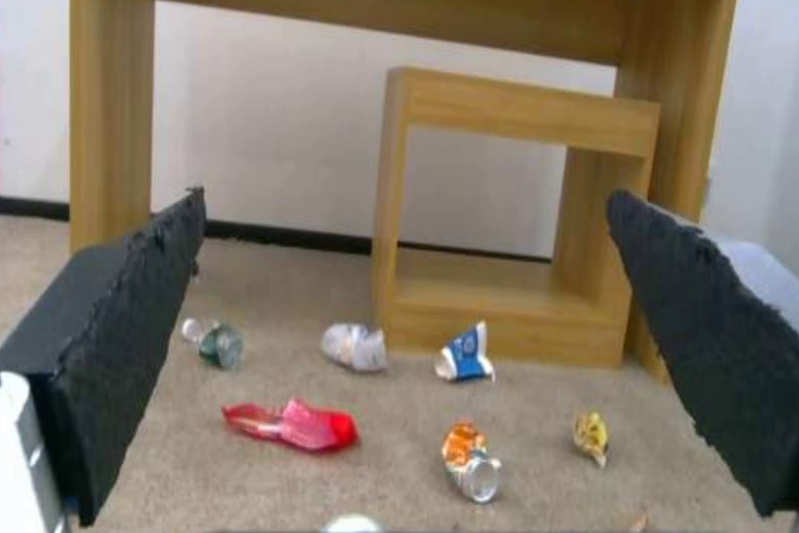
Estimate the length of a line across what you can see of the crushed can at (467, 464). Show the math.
Actual size ~ 6.4 cm
Endpoints: (450, 475), (487, 453)
Apparent size = sqrt((487 - 450)**2 + (475 - 453)**2) = 43 px
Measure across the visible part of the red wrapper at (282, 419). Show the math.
Actual size ~ 21.7 cm
Endpoints: (228, 406), (357, 439)
Apparent size = sqrt((357 - 228)**2 + (439 - 406)**2) = 133 px
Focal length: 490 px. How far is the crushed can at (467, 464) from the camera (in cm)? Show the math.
Depth = focal length * actual size / apparent size = 490 * 6.4 / 43 = 72.9 cm
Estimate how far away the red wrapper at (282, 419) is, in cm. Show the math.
Depth = focal length * actual size / apparent size = 490 * 21.7 / 133 = 79.9 cm
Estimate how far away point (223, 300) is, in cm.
123.1
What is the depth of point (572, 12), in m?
1.347
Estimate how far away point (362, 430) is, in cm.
83.3
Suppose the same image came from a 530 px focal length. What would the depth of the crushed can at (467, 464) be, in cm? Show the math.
Depth = focal length * actual size / apparent size = 530 * 6.4 / 43 = 78.9 cm
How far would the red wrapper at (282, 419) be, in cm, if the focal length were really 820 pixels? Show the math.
Depth = focal length * actual size / apparent size = 820 * 21.7 / 133 = 133.8 cm
